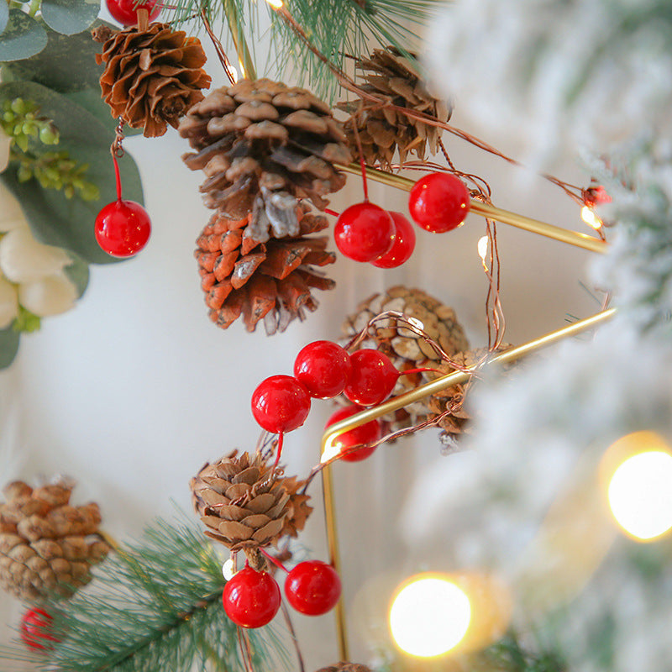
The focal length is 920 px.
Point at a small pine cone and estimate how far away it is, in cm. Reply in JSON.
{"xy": [265, 149], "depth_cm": 19.5}
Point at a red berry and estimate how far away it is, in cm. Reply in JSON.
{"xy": [438, 202], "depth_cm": 21.3}
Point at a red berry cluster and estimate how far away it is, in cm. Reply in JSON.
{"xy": [328, 383], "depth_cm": 22.5}
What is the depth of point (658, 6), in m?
0.124
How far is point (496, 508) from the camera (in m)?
0.130
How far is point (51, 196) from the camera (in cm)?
28.0
